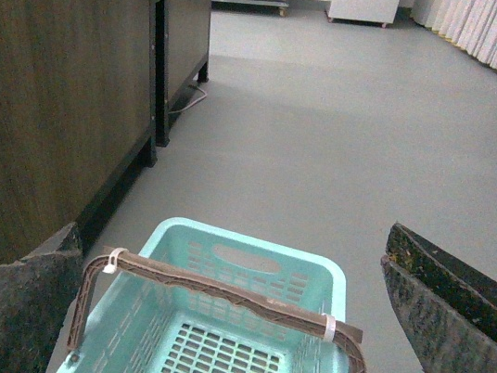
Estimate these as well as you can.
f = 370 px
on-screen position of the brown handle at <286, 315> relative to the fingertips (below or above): below
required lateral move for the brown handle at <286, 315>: right
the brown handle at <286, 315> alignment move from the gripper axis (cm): 7 right, 22 down
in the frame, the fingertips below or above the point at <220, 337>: above
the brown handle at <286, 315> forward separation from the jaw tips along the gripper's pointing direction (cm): 14
